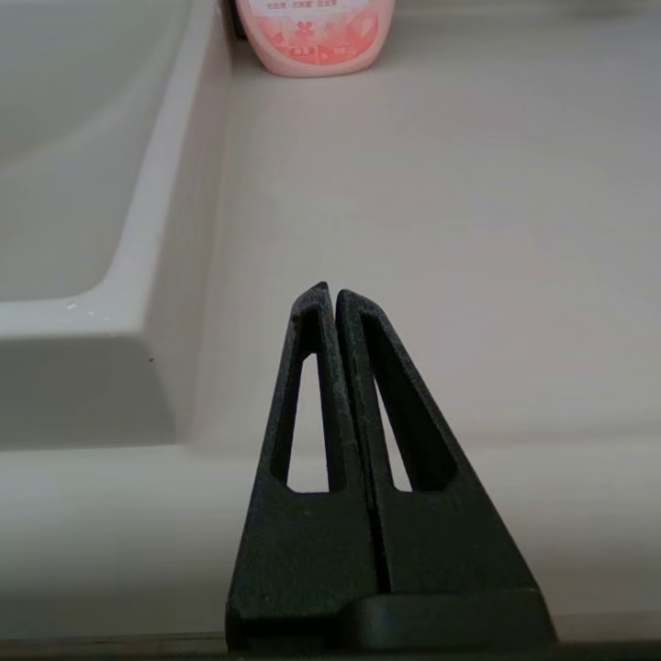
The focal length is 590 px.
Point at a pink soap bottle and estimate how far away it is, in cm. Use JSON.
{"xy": [319, 38], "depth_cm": 38.9}
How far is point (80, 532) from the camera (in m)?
0.19
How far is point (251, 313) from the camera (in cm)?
25.6
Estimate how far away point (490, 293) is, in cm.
25.8
